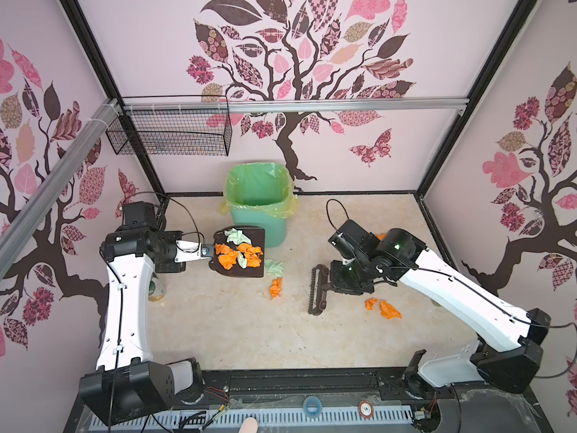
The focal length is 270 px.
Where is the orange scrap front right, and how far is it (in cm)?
(387, 309), 87.7 cm
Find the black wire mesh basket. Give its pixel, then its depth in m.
(208, 134), 0.839 m
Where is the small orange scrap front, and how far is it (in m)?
(369, 304), 0.898 m
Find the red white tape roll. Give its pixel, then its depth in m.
(366, 409), 0.723 m
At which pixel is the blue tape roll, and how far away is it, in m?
(312, 405), 0.727 m
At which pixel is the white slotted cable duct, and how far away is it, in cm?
(210, 418), 70.8 cm
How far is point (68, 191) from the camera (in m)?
0.725
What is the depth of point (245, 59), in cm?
83.8
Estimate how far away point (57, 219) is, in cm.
69.0
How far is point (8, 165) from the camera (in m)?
0.568
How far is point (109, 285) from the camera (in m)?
0.447
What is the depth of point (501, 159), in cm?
82.9
